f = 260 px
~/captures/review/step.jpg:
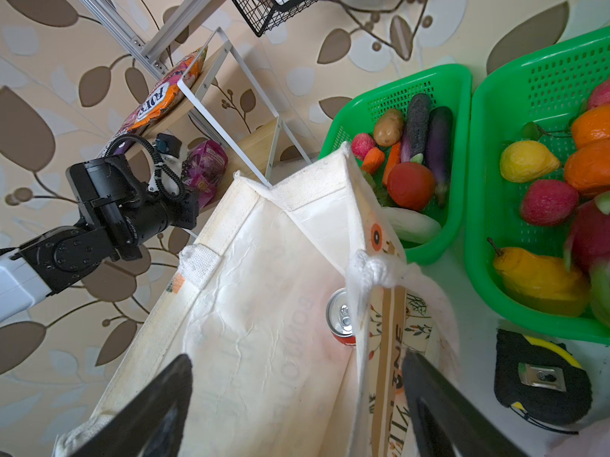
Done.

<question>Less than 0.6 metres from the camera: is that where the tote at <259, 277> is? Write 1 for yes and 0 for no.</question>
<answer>1</answer>
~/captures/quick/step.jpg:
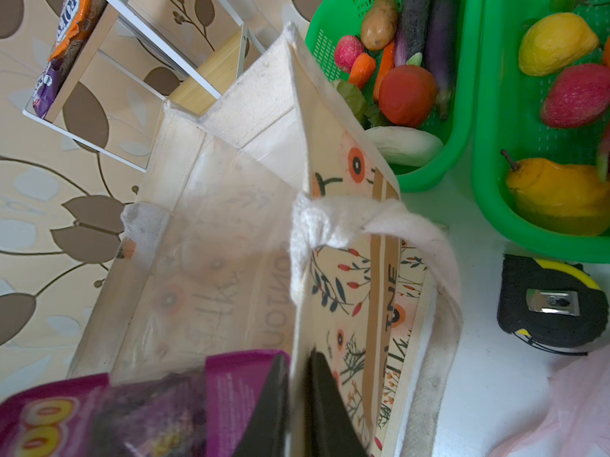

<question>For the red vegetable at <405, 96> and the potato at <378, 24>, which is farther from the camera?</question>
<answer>The potato.</answer>
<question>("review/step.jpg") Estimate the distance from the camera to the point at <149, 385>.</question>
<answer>The camera is 0.076 metres from the point at <149, 385>.</answer>
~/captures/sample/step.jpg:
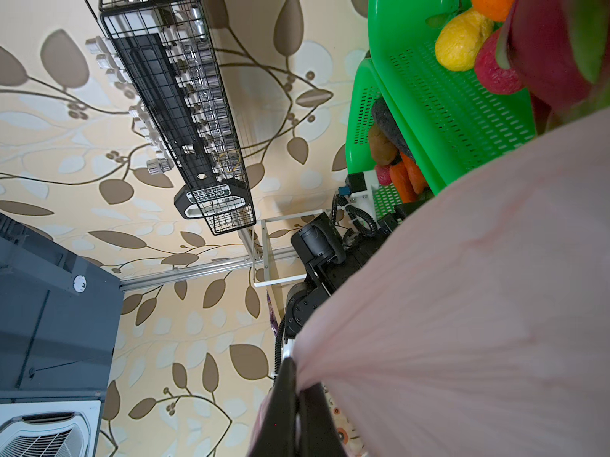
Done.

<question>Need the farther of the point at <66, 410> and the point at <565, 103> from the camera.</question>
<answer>The point at <66, 410> is further.</answer>
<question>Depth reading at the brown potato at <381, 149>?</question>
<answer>Its depth is about 0.492 metres.</answer>
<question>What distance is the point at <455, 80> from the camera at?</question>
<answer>Depth: 0.304 metres.</answer>
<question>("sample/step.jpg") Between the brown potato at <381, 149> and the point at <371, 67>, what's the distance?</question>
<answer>They're about 0.146 metres apart.</answer>
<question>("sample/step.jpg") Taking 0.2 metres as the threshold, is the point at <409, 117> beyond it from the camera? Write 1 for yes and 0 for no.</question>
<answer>1</answer>
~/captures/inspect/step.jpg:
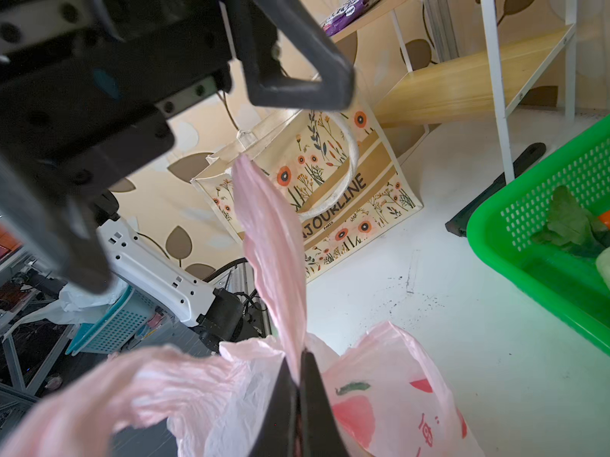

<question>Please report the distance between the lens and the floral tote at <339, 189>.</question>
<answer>I'd say 0.424 metres.</answer>
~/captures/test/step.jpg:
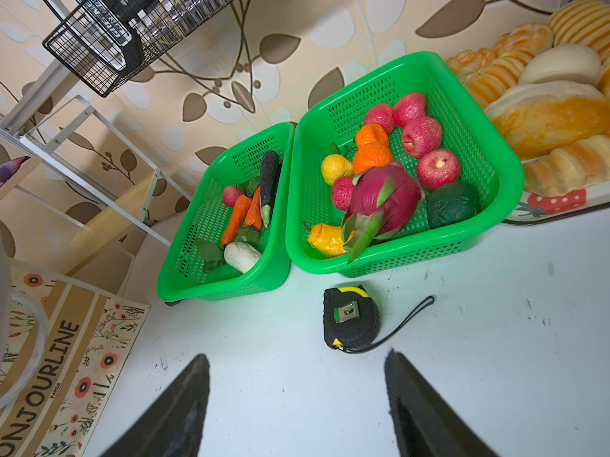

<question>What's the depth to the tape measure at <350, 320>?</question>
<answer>Estimated at 0.313 metres.</answer>
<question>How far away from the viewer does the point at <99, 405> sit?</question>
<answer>I'd say 0.499 metres.</answer>
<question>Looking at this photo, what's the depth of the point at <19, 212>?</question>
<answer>I'd estimate 0.639 metres.</answer>
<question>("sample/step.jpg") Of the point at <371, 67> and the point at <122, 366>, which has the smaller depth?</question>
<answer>The nearer one is the point at <371, 67>.</answer>
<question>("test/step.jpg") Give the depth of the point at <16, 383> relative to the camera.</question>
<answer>That's 0.377 metres.</answer>
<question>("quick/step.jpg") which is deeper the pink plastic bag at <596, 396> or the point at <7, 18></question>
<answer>The point at <7, 18> sits farther back.</answer>
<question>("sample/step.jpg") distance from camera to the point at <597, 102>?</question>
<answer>It's 0.135 metres away.</answer>
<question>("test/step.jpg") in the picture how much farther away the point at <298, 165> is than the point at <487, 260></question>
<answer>Estimated 0.135 metres.</answer>
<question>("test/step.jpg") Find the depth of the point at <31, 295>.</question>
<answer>0.454 metres, roughly.</answer>
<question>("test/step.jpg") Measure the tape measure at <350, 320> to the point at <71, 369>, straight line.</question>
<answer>Somewhere around 0.529 metres.</answer>
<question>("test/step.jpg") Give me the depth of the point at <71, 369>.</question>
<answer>It's about 0.467 metres away.</answer>
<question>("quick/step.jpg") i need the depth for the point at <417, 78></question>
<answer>0.326 metres from the camera.</answer>
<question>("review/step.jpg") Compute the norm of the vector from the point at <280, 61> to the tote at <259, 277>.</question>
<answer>About 0.491 metres.</answer>
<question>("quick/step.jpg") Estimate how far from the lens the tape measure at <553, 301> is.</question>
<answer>The camera is 0.226 metres from the tape measure at <553, 301>.</answer>
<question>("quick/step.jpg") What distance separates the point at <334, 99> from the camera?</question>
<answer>0.132 metres.</answer>
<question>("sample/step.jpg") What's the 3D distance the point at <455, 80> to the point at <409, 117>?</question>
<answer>roughly 0.067 metres</answer>
